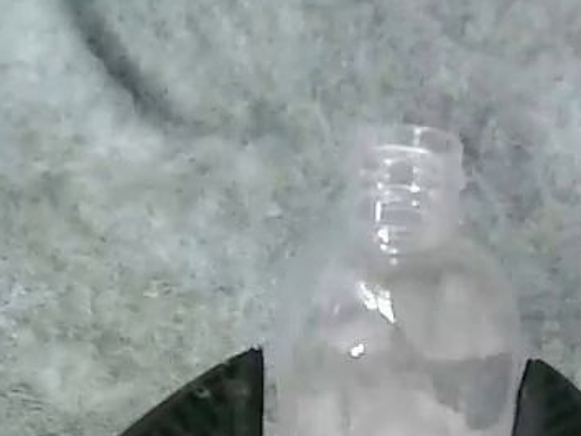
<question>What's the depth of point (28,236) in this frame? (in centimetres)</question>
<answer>~15.3 cm</answer>
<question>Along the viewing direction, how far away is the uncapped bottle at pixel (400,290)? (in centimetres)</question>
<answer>~13.3 cm</answer>
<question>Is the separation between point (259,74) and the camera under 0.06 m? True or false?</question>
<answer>False</answer>
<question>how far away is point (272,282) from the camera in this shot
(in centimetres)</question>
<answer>~14.9 cm</answer>
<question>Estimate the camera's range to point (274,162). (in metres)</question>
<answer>~0.139 m</answer>
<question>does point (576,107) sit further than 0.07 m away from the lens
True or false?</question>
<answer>True</answer>
